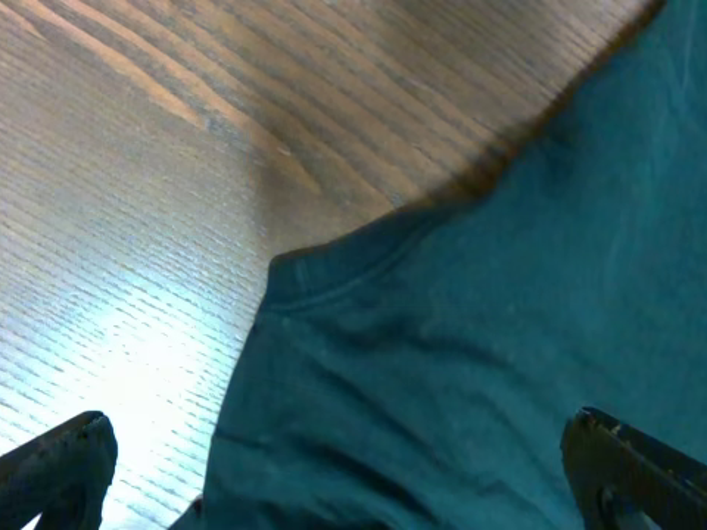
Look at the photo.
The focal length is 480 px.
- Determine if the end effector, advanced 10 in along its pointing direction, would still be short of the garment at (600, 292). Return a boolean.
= false
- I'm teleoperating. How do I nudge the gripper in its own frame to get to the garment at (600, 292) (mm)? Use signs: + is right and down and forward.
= 136, 50, 148
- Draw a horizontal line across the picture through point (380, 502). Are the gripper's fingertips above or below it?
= above
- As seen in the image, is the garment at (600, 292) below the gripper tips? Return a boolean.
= false
